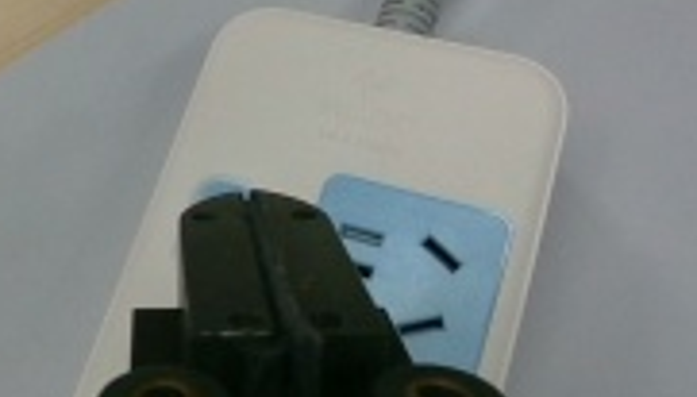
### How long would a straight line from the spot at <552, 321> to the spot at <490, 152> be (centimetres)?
4.2

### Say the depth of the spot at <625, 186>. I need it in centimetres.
19.4

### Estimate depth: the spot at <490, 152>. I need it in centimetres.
16.3

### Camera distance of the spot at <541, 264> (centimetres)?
18.7

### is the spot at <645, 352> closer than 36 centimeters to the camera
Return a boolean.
true

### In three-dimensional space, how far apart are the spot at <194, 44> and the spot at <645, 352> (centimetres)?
12.2

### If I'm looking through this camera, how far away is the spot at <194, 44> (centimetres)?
20.7

